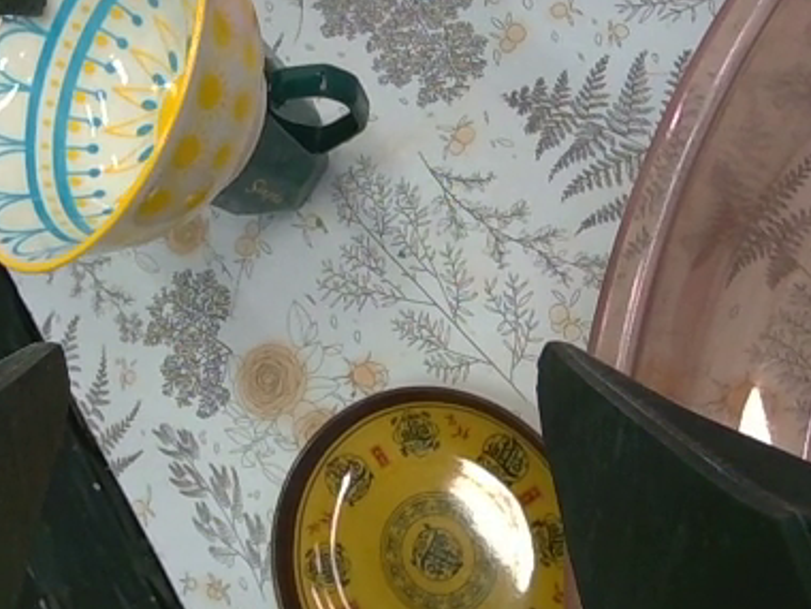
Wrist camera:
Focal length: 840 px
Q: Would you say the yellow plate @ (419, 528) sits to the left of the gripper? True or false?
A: false
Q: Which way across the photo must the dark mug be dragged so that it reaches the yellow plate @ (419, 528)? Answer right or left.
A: right
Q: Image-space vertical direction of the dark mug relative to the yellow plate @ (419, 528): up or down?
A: up
